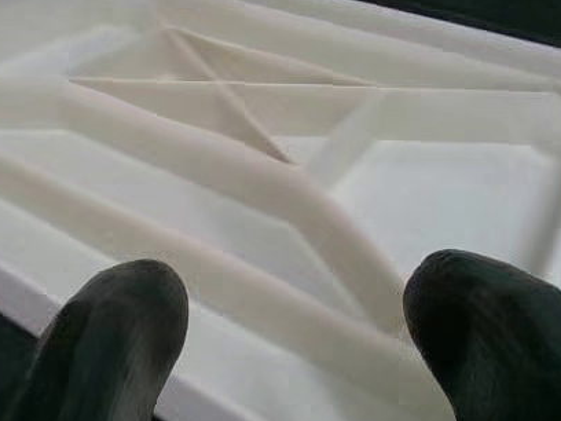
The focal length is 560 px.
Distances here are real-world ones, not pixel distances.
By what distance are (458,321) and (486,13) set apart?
1.433 ft

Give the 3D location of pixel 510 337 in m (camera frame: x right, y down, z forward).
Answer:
(0.029, 0.016, 0.070)

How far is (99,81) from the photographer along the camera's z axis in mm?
284

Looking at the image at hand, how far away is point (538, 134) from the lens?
0.262m

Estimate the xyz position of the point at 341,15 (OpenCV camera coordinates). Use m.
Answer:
(0.036, -0.115, 0.343)

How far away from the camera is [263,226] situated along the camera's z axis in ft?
0.714

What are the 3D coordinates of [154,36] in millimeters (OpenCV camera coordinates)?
(-73, -100, 325)

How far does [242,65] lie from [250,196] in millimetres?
113

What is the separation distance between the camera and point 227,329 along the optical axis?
0.572 ft

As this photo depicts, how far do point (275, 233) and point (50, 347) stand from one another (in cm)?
15.2

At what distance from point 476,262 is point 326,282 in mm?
108

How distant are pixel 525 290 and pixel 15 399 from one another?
0.064m

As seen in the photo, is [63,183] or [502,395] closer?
[502,395]

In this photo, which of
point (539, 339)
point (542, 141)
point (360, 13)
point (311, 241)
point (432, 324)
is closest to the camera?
point (539, 339)

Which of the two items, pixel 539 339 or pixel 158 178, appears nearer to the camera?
pixel 539 339

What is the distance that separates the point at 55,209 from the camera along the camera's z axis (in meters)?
0.214

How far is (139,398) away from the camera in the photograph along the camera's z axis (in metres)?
0.073

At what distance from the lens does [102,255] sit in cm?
20.1

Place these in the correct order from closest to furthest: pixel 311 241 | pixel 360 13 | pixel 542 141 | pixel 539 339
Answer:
pixel 539 339
pixel 311 241
pixel 542 141
pixel 360 13

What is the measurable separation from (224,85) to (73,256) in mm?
117

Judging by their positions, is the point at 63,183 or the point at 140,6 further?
the point at 140,6

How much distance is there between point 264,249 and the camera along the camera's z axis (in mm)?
206

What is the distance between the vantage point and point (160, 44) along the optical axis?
0.322 m
